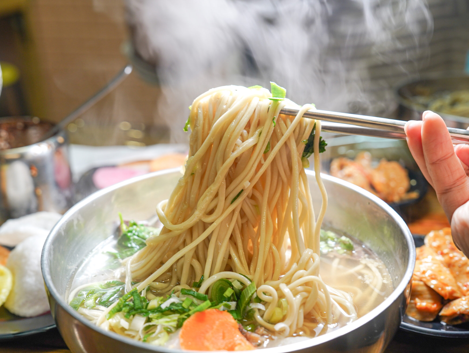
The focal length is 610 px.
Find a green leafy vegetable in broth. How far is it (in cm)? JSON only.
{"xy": [98, 294], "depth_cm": 34.3}
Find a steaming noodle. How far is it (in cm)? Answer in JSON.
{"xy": [250, 222], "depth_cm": 35.5}
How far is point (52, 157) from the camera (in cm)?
48.1
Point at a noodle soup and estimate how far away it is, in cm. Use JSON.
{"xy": [332, 271], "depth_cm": 36.7}
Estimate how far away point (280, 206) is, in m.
0.358
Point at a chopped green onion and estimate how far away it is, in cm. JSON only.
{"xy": [246, 296], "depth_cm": 32.6}
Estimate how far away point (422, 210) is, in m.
0.483
